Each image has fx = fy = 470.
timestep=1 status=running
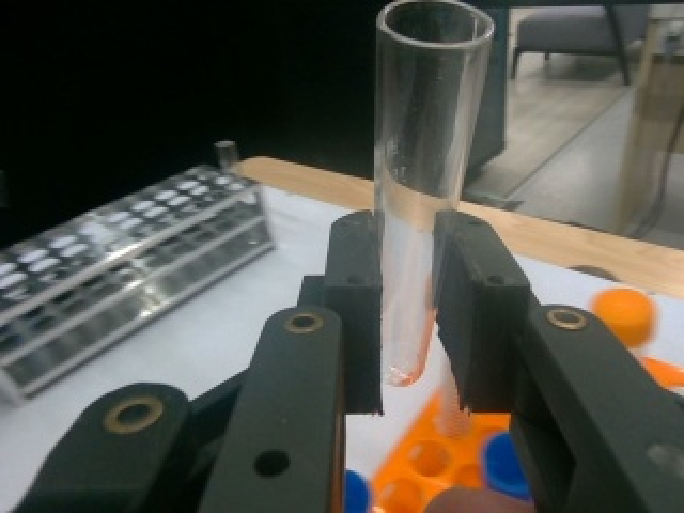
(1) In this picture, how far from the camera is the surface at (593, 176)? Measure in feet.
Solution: roughly 6.4 ft
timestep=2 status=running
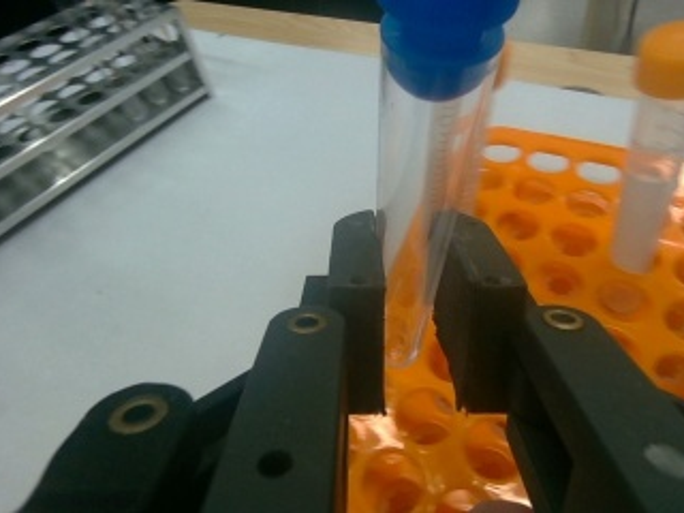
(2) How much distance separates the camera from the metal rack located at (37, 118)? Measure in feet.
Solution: roughly 1.1 ft
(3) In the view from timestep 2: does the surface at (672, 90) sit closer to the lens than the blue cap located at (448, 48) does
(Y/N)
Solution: N
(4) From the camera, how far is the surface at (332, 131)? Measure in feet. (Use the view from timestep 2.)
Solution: roughly 1.1 ft
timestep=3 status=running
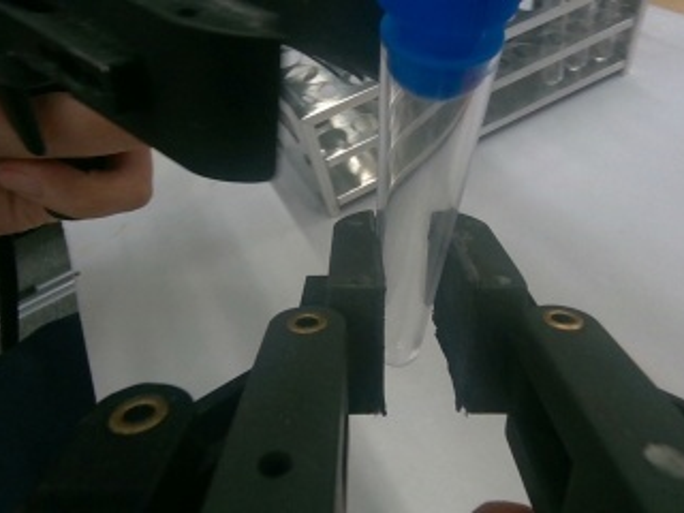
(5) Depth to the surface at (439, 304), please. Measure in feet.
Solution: roughly 0.3 ft
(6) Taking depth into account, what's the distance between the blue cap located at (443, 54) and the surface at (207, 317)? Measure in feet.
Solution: roughly 0.8 ft
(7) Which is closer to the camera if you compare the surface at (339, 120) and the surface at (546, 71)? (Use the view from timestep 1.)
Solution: the surface at (339, 120)
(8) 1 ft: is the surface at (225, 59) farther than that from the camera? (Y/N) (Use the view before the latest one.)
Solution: Y
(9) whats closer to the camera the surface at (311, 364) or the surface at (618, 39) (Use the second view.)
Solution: the surface at (311, 364)
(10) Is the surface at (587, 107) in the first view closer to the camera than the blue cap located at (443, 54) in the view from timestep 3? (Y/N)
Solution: N
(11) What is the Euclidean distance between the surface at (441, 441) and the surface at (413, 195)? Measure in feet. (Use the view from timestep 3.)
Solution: roughly 0.5 ft
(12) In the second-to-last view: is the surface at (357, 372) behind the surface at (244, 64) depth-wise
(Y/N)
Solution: N
